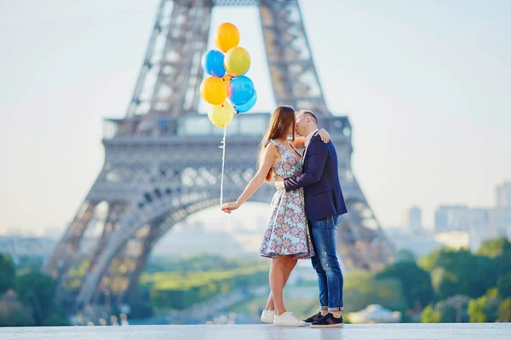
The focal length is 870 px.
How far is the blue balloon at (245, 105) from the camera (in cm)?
912.5
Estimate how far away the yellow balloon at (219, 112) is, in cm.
932.8
